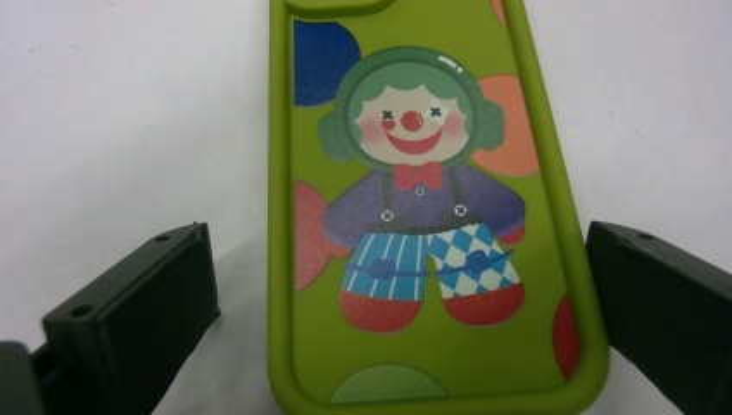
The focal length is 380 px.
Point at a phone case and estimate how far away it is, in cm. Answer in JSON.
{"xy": [435, 319], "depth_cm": 8.8}
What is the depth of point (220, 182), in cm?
10.8
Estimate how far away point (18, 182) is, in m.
0.11
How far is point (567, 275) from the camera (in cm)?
8.4
